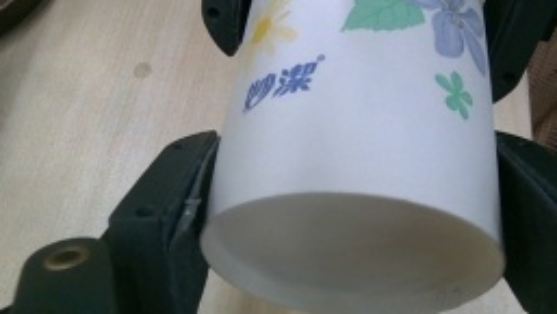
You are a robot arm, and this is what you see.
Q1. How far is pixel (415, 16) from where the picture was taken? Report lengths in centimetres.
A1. roughly 7.3 cm

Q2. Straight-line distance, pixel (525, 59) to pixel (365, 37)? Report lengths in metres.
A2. roughly 0.052 m

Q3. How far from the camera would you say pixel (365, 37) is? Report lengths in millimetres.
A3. roughly 70 mm

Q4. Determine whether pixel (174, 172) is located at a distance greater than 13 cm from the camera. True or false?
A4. false

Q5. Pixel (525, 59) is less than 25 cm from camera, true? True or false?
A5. true

